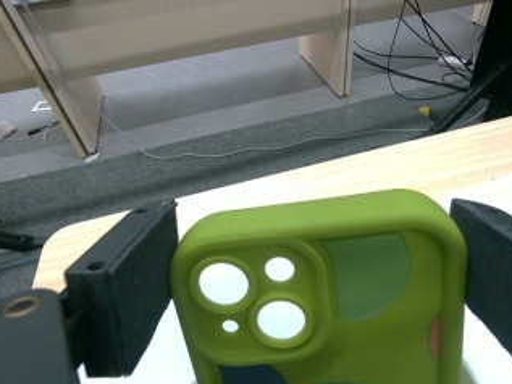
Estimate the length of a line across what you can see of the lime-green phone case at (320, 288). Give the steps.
Physical span ≈ 7.4 cm
Endpoints: (172, 288), (464, 288)
Span in pixels = 464 - 172 = 292 px
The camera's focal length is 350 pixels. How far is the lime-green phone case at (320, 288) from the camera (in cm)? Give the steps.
Depth = focal length × physical span / span in pixels = 350 × 7.4 / 292 = 8.9 cm
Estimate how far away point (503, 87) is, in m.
1.284
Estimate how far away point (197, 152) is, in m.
1.476
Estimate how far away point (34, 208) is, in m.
1.319
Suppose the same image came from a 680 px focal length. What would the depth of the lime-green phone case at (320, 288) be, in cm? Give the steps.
Depth = focal length × physical span / span in pixels = 680 × 7.4 / 292 = 17.2 cm
